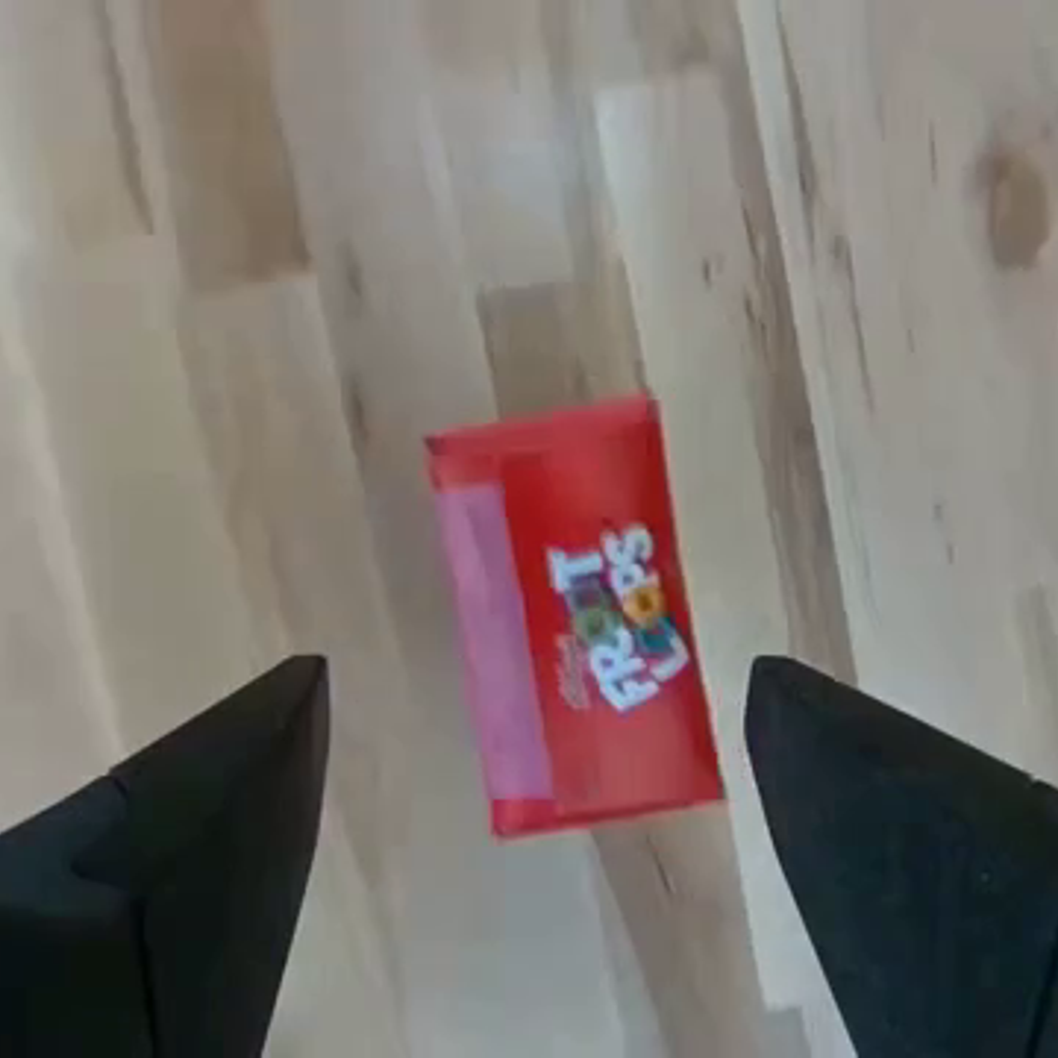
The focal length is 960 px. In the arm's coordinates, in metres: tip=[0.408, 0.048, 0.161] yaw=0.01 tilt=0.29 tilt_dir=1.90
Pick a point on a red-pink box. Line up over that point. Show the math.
Red-pink box: at (583, 615)
Where the gripper would land: (554, 629)
Error right in the image ~ 0.005 m
Error up in the image ~ 0.003 m
Image right, in the arm's axes = (cos(yaw), sin(yaw)) = (cos(0.01), sin(0.01)) = (1.000, 0.010)
Image up, in the arm's axes = (-sin(yaw), cos(yaw)) = (-0.010, 1.000)
Move = error right * image right + error up * image up = 0.005 * (1.000, 0.010) + 0.003 * (-0.010, 1.000) = (0.005, 0.003) m
Target = tip + move = (0.408, 0.048) + (0.005, 0.003) = (0.413, 0.051) m
Length of the move = sqrt(0.005**2 + 0.003**2) = 0.006 m
Lined up before moving (within 0.02 m)? 0.006 < 0.02, so yes
